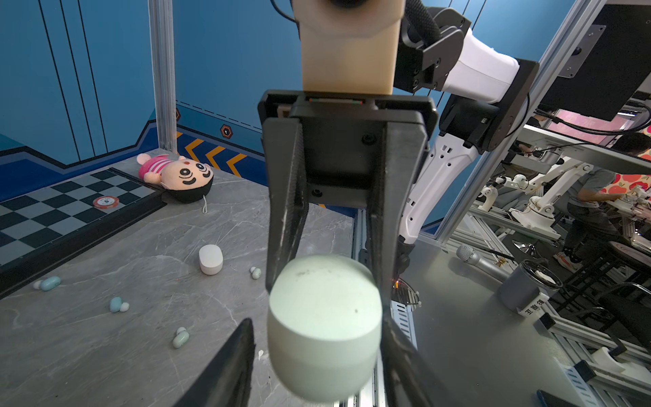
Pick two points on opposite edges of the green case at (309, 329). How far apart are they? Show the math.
Real size ≈ 3.6 cm
Edges: (267, 329), (380, 329)
Size in the image = 380 − 267 = 113 px
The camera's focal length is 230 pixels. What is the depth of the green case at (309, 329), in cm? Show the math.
Distance = focal length × real size / size in the image = 230 × 3.6 / 113 = 7.3 cm
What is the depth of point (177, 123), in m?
0.81
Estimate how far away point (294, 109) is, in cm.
12.5
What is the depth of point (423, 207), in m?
0.41
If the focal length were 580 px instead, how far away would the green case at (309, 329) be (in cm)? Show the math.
Distance = focal length × real size / size in the image = 580 × 3.6 / 113 = 18.5 cm
